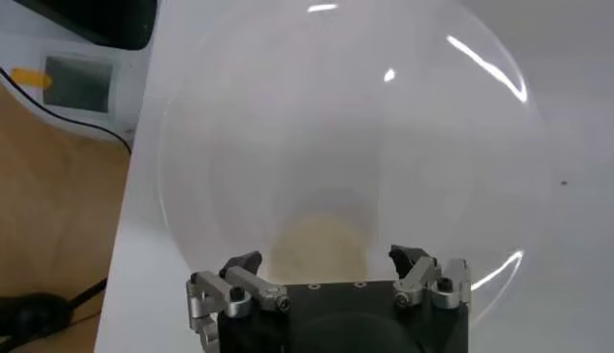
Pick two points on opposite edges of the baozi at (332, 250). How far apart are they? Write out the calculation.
Real size ≈ 7.5 cm
Endpoints: (271, 250), (366, 250)
Size in pixels = 366 - 271 = 95 px
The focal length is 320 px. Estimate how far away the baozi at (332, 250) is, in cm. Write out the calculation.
Depth = focal length * real size / size in pixels = 320 * 7.5 / 95 = 25.3 cm
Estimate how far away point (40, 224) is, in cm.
103.2
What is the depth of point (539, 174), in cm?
26.7
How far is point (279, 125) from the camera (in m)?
0.263
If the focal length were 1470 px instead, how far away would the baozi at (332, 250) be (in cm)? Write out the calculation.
Depth = focal length * real size / size in pixels = 1470 * 7.5 / 95 = 116.1 cm
